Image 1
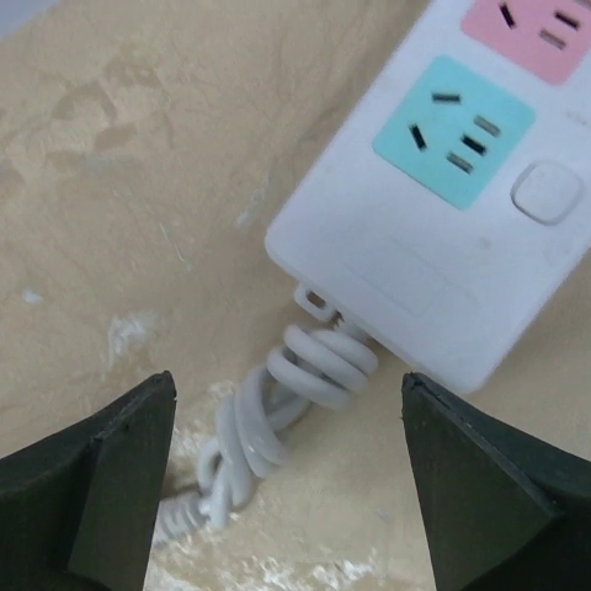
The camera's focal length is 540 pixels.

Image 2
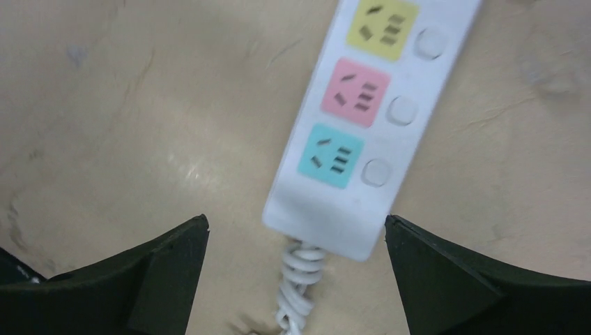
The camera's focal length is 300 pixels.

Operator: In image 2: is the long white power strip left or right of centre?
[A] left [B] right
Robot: B
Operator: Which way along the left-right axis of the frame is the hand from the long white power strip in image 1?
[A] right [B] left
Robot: B
